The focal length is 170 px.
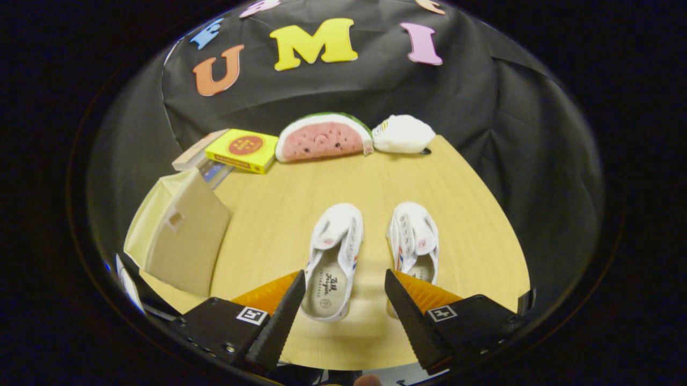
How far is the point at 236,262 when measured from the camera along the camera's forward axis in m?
0.26

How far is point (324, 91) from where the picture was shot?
58.7cm

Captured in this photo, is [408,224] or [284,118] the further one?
[284,118]

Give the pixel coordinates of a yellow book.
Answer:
(244, 150)

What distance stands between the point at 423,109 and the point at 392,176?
50.0cm

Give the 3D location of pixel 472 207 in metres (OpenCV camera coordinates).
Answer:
(0.288, 0.030, 0.327)

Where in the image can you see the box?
(185, 236)

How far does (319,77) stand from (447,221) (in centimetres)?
73.0

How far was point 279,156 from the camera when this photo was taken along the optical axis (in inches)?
19.03

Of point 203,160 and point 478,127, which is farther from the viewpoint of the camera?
point 478,127

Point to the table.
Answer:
(278, 204)

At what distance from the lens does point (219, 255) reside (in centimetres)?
26.9

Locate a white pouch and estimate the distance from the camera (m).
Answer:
[403, 134], 0.450 m

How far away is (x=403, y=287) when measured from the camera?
0.340ft

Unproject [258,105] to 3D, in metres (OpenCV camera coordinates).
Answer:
(-0.405, -0.470, 0.596)

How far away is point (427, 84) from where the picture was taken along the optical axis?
54.7cm

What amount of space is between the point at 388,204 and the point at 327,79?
62.1cm

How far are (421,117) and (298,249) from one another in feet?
2.57

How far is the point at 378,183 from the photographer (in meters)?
0.42

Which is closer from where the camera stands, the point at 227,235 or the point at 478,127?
the point at 227,235

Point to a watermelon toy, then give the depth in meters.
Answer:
(323, 139), 0.456 meters

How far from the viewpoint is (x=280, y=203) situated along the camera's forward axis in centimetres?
38.5
